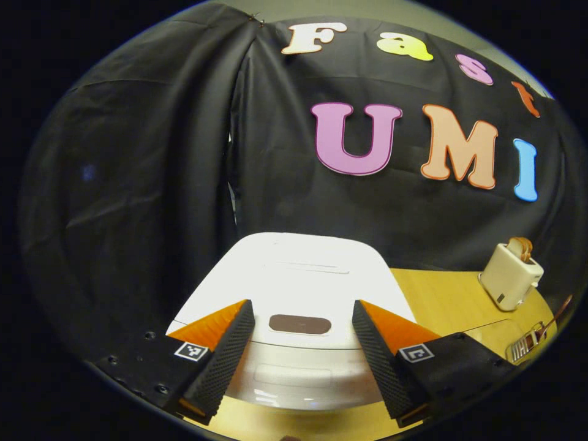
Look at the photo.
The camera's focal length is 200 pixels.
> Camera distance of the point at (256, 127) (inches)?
Roughly 25.0 in.
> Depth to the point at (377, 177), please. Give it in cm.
Roughly 55.2 cm.
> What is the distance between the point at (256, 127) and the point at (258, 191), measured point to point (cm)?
Roughly 27.3 cm.
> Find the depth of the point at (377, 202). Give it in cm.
Roughly 58.1 cm.
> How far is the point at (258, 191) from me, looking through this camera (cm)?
Roughly 71.0 cm.
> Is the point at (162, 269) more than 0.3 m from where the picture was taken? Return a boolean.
True
